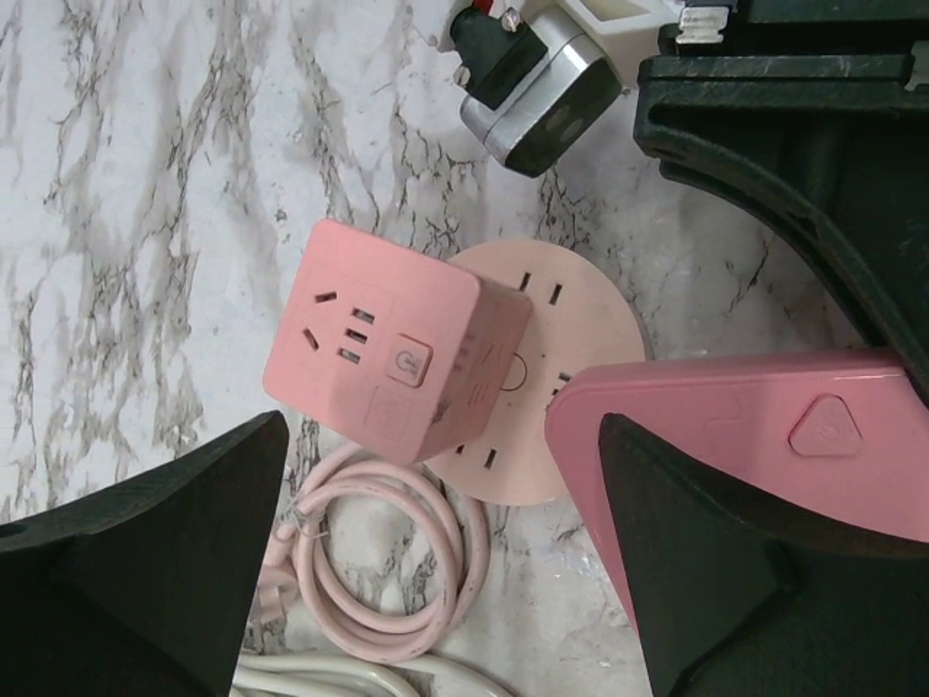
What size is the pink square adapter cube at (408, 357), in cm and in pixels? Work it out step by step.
Real span ≈ 8.1 cm
Endpoints: (284, 311), (499, 392)
Span in the image = sqrt((499 - 284)^2 + (392 - 311)^2) = 230 px
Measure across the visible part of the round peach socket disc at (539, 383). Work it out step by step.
Real span ≈ 9.7 cm
Endpoints: (525, 504), (555, 246)
Span in the image = sqrt((555 - 525)^2 + (504 - 246)^2) = 260 px
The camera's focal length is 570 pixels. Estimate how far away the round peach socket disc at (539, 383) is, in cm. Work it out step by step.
Distance = focal length * real span / span in the image = 570 * 9.7 / 260 = 21.3 cm
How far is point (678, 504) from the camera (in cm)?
9.6
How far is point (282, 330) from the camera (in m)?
0.185
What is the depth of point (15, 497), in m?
0.393
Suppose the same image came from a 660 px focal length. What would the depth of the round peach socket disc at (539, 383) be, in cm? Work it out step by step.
Distance = focal length * real span / span in the image = 660 * 9.7 / 260 = 24.6 cm
